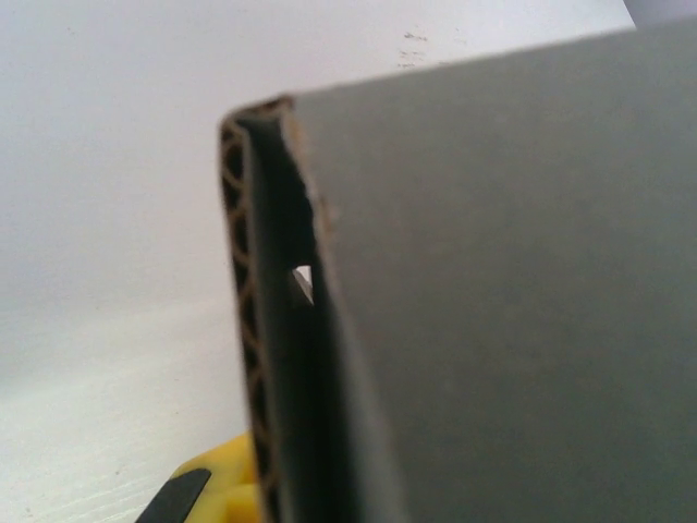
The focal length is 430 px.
How much farther off is pixel (x=97, y=29) than pixel (x=62, y=361)? Reply in plain English.
I'd say 44 millimetres.

Judge whether pixel (x=53, y=288) lies more than 300 millimetres away from the camera. True or false?
False.

I need to know if pixel (x=186, y=215) is closer than 130 millimetres to the camera. True or false?
False.

